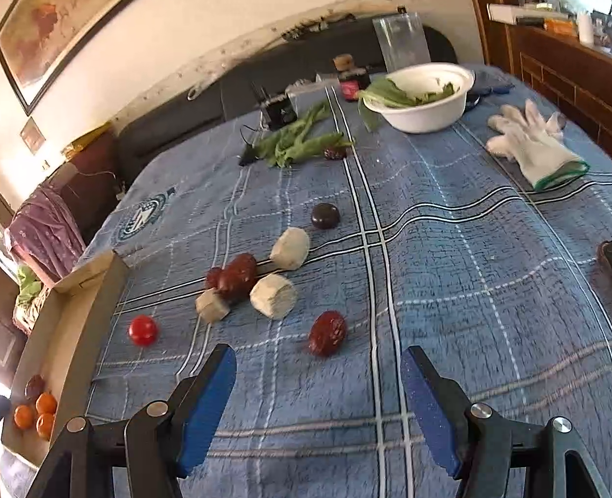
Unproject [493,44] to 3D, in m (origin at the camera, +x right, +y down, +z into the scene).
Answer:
(0.756, -0.868, 0.843)

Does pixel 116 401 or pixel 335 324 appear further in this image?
pixel 116 401

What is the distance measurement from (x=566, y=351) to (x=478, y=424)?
0.124 metres

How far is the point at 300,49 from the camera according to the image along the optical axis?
1.127 m

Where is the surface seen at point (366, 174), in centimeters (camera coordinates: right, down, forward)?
(6.6, -8.2, 31.8)

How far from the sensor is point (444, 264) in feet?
0.650

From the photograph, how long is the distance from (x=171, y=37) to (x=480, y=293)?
1850 millimetres

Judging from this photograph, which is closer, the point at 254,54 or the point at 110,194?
the point at 254,54

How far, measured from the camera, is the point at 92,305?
0.932ft

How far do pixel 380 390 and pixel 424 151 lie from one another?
257 millimetres

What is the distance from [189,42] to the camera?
50.21 inches

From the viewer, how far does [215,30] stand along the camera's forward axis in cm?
123.0

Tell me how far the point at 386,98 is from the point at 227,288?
1.035 ft

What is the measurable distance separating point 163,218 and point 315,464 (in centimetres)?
42.5

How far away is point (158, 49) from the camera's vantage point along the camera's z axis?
4.238 feet

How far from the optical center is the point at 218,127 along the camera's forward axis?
27.98 inches

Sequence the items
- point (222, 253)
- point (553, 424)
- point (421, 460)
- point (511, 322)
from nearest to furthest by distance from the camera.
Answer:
point (553, 424), point (421, 460), point (511, 322), point (222, 253)

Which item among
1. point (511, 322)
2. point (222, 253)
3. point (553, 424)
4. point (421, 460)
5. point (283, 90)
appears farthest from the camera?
point (283, 90)

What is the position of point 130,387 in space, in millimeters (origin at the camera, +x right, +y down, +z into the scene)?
(-168, 126, 226)

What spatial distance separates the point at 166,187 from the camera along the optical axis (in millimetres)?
553

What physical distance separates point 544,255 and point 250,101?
1359mm

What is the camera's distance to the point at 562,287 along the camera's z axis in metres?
0.137

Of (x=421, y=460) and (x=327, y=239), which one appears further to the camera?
(x=327, y=239)
